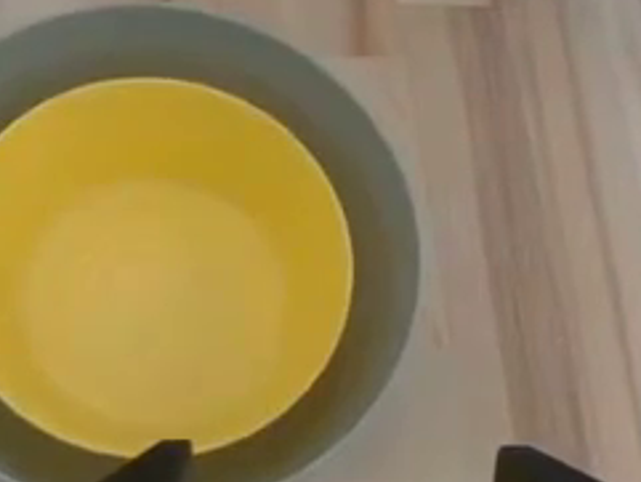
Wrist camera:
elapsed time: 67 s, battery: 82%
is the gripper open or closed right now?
it's open, with its two dark fingertips well apart.

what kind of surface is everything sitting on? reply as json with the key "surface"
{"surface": "light wood with visible grain"}

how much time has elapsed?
67 seconds have elapsed.

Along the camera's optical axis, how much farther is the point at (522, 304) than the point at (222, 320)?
1.8 inches

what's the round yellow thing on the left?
it's a plain yellow bowl.

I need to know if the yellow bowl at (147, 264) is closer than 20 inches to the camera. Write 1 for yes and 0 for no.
1

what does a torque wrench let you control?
it lets you control how tightly a bolt or nut is turned.

